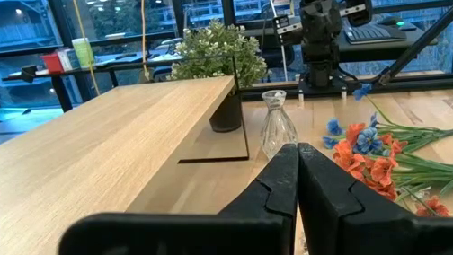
<question>If the blue flower located at <368, 143> were in the middle of the frame, which direction, right or left, would the camera turn to put the vase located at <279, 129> there instead?
A. right
B. left</question>
<answer>B. left</answer>
<question>Would pushing the blue flower located at <368, 143> toward the bushy plant send it rightward in this image?
A. no
B. yes</question>
<answer>A. no</answer>
